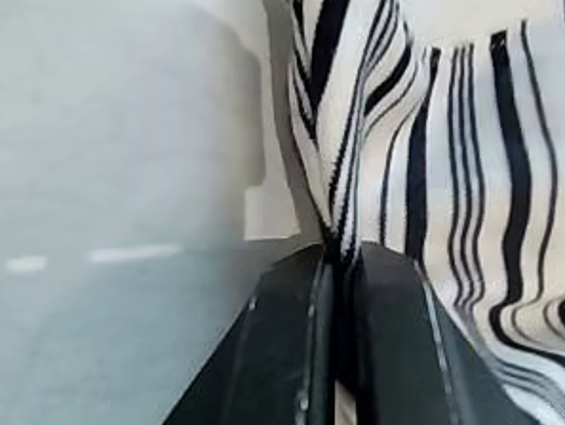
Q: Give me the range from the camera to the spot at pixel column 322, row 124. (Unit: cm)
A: 9.8 cm.
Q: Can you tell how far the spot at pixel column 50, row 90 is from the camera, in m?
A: 0.102 m.
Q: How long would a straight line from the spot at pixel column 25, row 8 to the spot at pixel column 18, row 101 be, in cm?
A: 1.6 cm.
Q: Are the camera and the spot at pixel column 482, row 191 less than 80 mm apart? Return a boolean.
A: False
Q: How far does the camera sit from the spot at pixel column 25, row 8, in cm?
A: 10.3 cm.
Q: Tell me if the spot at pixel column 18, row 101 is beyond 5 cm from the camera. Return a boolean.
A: True
